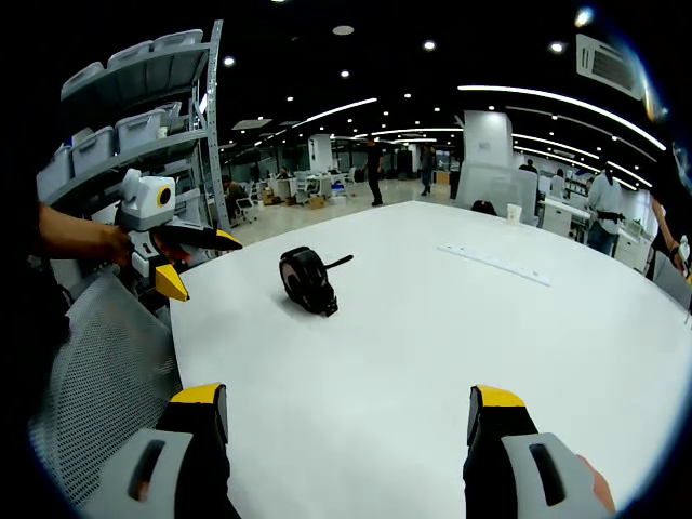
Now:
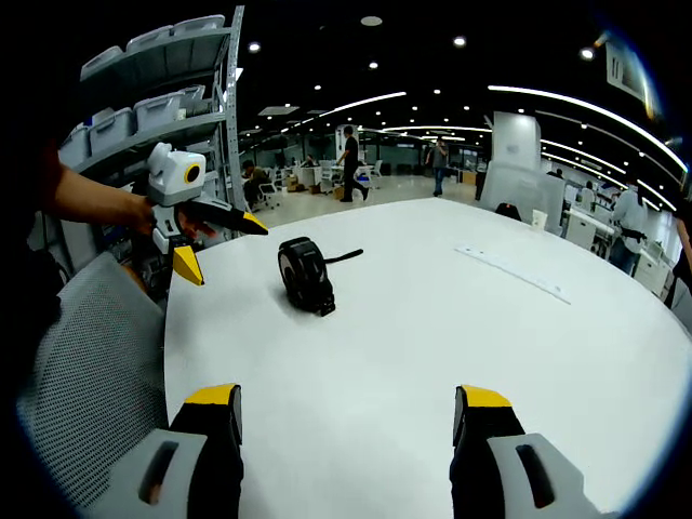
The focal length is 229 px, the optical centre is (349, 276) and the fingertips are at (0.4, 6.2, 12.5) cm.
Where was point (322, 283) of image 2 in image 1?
[323, 287]
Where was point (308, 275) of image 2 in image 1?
[312, 280]
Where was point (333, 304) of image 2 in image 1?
[336, 305]
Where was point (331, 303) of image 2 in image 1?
[334, 304]
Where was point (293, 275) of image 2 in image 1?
[297, 281]
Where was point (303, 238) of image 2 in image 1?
[302, 247]
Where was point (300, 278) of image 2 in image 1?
[304, 283]
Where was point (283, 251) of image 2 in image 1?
[286, 260]
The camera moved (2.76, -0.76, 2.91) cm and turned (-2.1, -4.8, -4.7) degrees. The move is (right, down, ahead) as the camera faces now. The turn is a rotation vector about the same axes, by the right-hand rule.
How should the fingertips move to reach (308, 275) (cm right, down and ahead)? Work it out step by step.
Same point in image 1: (312, 280)
Lens distortion: small
With the camera's turn undone = (312, 280) rotated by (2.1, 4.8, 4.7) degrees = (332, 269)
Parallax in x = 332 - 308 = 24 px
Pixels from centre = 332 - 349 = -17 px
Depth = (focal length · move right - pixels from centre · move ahead) / parallax = (229 · 2.76 - (-17) · 2.91) / 24 = (632.04 - (-49.47)) / 24 = 681.51 / 24 = 28.4 cm
Right of the camera = (x - centre x) · depth / focal length = (308 - 349) · 28.4 / 229 = -5.1 cm
Down from the camera = (y - centre y) · depth / focal length = (275 - 276) · 28.4 / 229 = -0.1 cm
Offset = (right, down, depth) - fingertips = (-5.1, -0.1, 28.4) - (0.4, 6.2, 12.5) = (-5.5, -6.3, 15.9) cm
Between the fingers? no
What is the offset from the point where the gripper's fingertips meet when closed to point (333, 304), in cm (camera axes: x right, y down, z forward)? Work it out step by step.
Same point in image 1: (336, 305)
Lens distortion: small
With the camera's turn undone = (336, 305) rotated by (2.1, 4.8, 4.7) degrees = (353, 296)
Parallax in x = 353 - 333 = 20 px
Pixels from centre = 353 - 349 = 4 px
Depth = (focal length · move right - pixels from centre · move ahead) / parallax = (229 · 2.76 - 4 · 2.91) / 20 = (632.04 - 11.64) / 20 = 620.4 / 20 = 31.0 cm
Right of the camera = (x - centre x) · depth / focal length = (333 - 349) · 31.0 / 229 = -2.2 cm
Down from the camera = (y - centre y) · depth / focal length = (304 - 276) · 31.0 / 229 = 3.8 cm
Offset = (right, down, depth) - fingertips = (-2.2, 3.8, 31.0) - (0.4, 6.2, 12.5) = (-2.6, -2.4, 18.5) cm
Between the fingers? no
